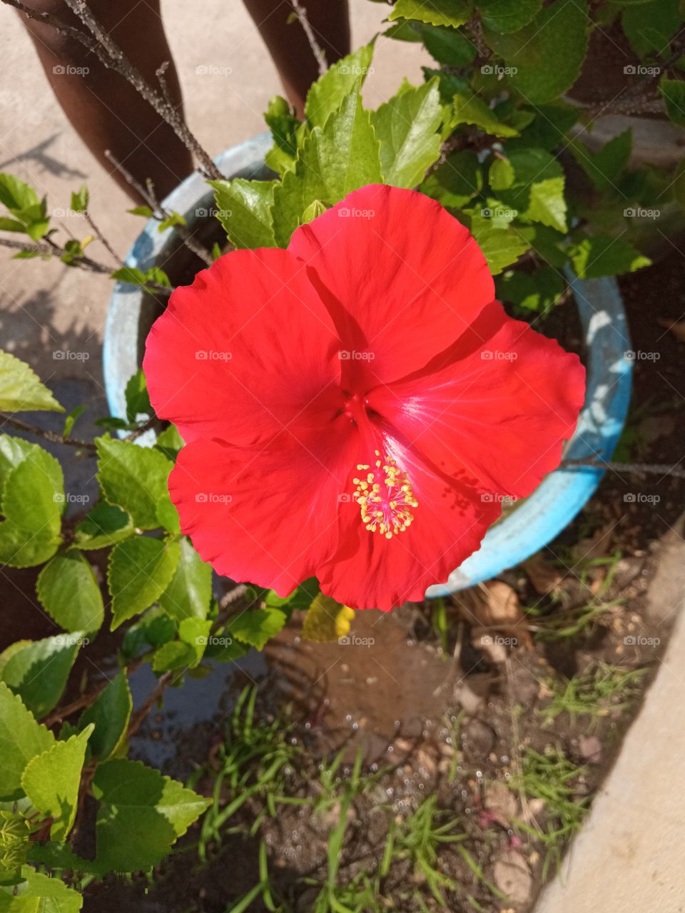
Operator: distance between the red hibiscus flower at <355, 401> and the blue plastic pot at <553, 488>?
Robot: 213 millimetres
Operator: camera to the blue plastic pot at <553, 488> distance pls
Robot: 501 millimetres
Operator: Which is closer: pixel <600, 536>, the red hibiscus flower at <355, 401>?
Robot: the red hibiscus flower at <355, 401>
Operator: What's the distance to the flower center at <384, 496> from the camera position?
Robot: 310 millimetres
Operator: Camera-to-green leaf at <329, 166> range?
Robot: 311 millimetres
